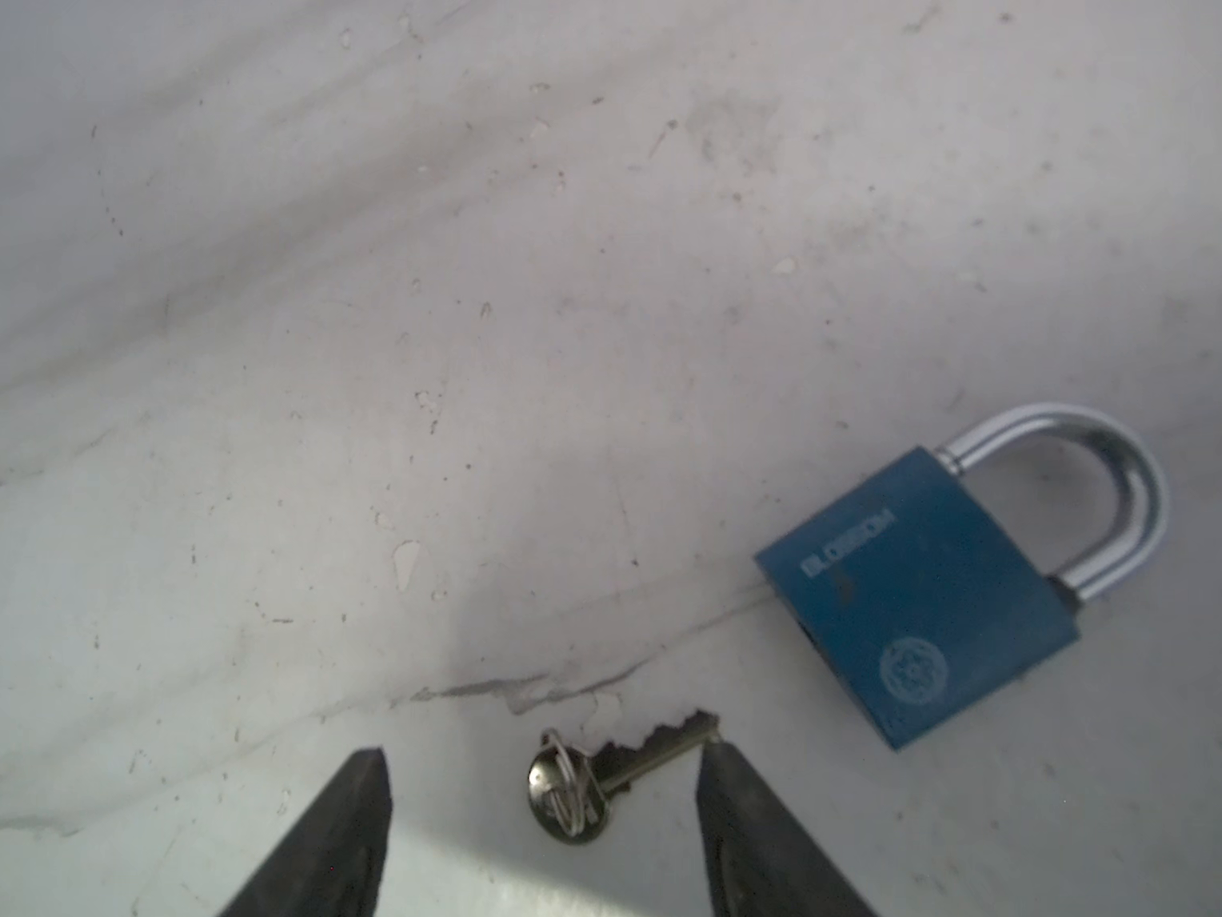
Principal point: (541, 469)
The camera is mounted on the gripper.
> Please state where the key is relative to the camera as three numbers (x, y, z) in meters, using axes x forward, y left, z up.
0.114, -0.008, -0.063
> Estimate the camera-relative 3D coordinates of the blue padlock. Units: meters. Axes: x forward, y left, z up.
0.090, -0.065, -0.022
